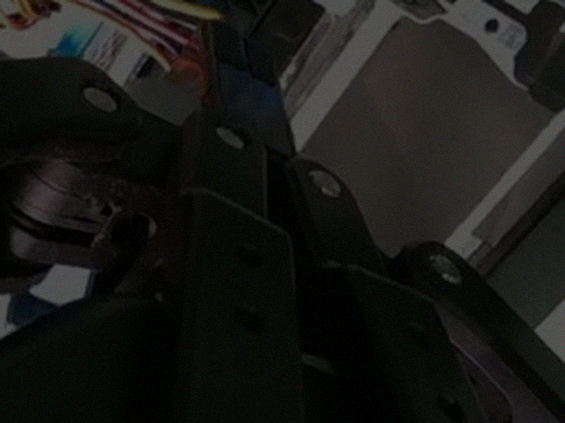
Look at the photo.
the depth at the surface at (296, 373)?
Maybe 8.3 centimeters.

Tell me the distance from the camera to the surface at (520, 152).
18.5 centimeters from the camera.

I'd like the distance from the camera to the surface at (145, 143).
Close to 11.8 centimeters.

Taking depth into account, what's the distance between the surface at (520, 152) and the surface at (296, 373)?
Straight line: 11.6 centimeters.

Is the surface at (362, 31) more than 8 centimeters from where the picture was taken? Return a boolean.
True

